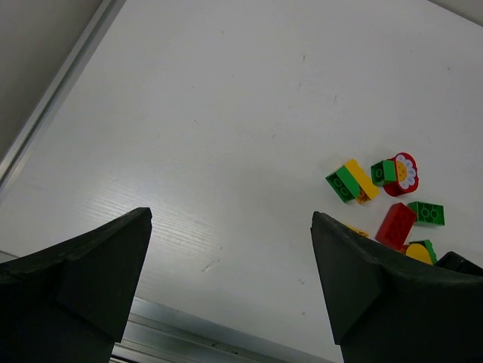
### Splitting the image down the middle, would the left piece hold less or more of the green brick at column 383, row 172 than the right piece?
less

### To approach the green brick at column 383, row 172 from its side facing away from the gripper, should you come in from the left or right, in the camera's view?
right

